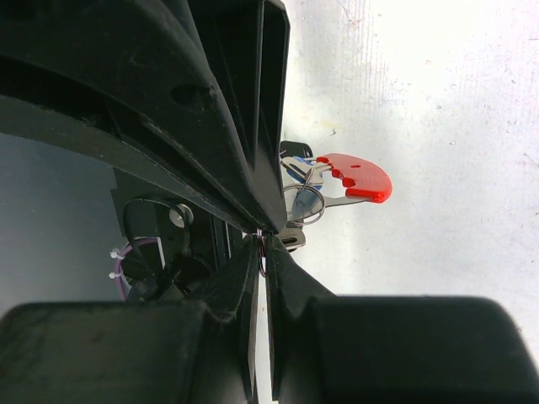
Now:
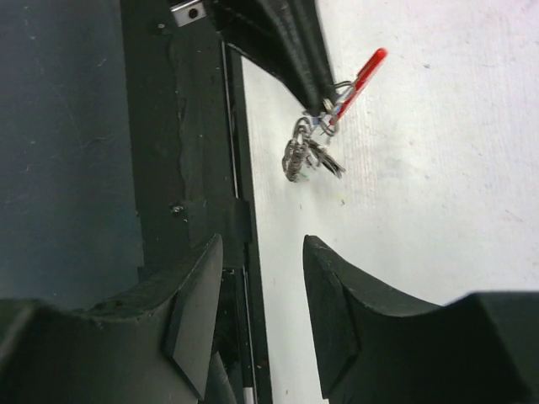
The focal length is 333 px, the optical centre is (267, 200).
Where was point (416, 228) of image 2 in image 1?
[414, 167]
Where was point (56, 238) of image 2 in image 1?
[21, 156]
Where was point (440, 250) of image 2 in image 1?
[436, 192]
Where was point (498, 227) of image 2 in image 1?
[508, 172]
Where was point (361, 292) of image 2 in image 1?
on the gripper
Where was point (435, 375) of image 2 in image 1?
on the gripper
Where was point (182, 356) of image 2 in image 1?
on the gripper
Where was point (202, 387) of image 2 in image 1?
on the gripper
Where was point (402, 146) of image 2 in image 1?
[416, 66]
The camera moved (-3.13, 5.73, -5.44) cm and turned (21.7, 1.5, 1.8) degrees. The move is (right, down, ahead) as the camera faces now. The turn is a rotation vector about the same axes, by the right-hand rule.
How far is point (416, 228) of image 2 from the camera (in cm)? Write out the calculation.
Same point in image 1: (414, 167)
Lens distortion: small
With the camera's turn undone = (414, 167) rotated by (-21.7, -1.5, -1.8) degrees = (409, 291)
Disparity in y = 291 - 228 = 63 px
Pixels from centre = 291 - 200 = 91 px
Depth = (focal length * move down - pixels from centre * move ahead) / disparity = (333 * 5.73 - 91 * (-5.44)) / 63 = (1908.09 - (-495.04)) / 63 = 2403.13 / 63 = 38.1 cm
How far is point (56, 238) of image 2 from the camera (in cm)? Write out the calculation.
Same point in image 1: (21, 156)
Lens distortion: small
With the camera's turn undone = (21, 156) rotated by (-21.7, -1.5, -1.8) degrees = (1, 293)
Disparity in x = 1 - 56 = -55 px
Pixels from centre = 1 - 267 = -266 px
Depth = (focal length * move right - pixels from centre * move ahead) / disparity = (333 * (-3.13) - (-266) * (-5.44)) / (-55) = (-1042.29 - 1447.04) / (-55) = -2489.33 / (-55) = 45.3 cm
